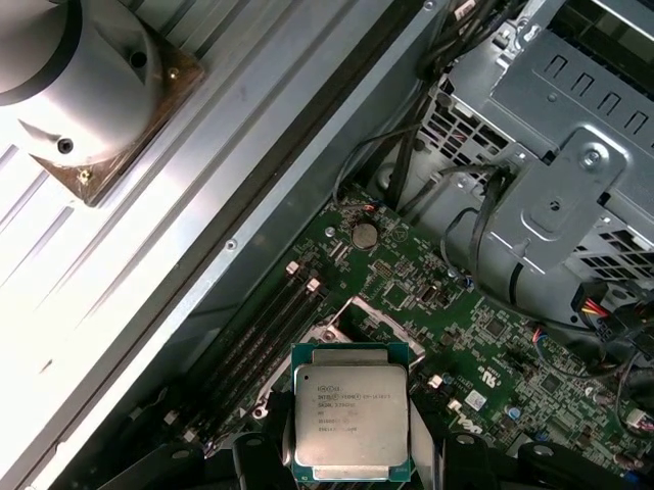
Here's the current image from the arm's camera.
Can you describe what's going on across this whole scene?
A gripper at the bottom holds a square processor with a metal lid above a green circuit board inside an open computer case. Grey metal brackets and dark cables fill the right side. On the left is a bright, grooved metal surface with a rounded metal fixture mounted on it.
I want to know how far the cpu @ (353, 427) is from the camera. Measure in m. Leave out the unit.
0.145
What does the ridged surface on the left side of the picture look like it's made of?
Silvery metal, likely aluminum
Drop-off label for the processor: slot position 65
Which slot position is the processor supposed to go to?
The processor should go to slot position 65.
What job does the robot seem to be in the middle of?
Installing or removing a computer processor
